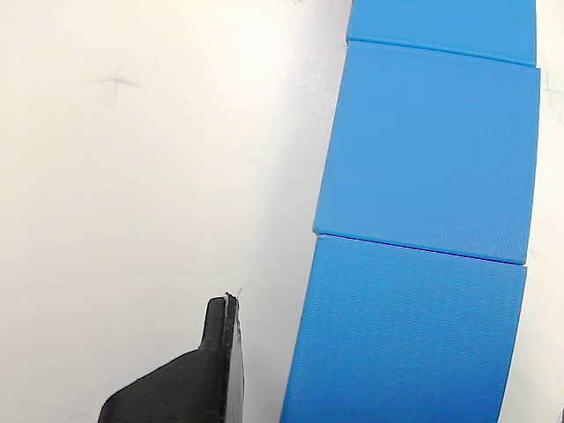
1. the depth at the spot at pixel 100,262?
20.3 centimeters.
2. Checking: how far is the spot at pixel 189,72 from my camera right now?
21.5 centimeters.
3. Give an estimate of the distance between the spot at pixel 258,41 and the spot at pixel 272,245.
7.5 centimeters.
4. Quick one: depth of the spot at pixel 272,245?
19.6 centimeters.
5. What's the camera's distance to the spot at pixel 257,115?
20.7 centimeters.
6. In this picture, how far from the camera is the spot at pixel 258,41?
21.4 centimeters.
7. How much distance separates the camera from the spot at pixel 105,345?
19.6 centimeters.
